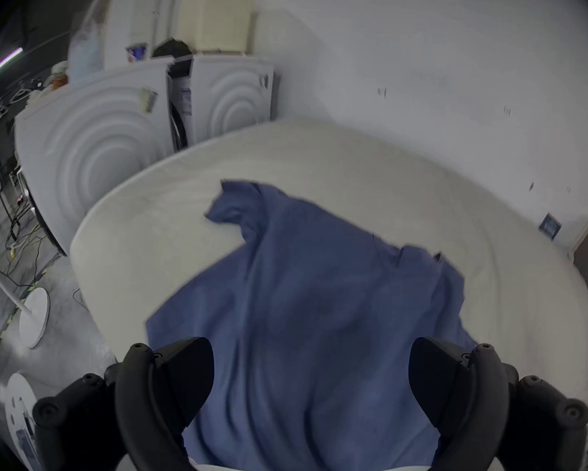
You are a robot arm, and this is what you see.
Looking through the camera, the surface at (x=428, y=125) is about 0.798m away.
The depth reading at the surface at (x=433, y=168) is 0.729m.
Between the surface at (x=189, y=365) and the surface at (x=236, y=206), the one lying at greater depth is the surface at (x=236, y=206).
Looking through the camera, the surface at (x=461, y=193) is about 0.593m away.
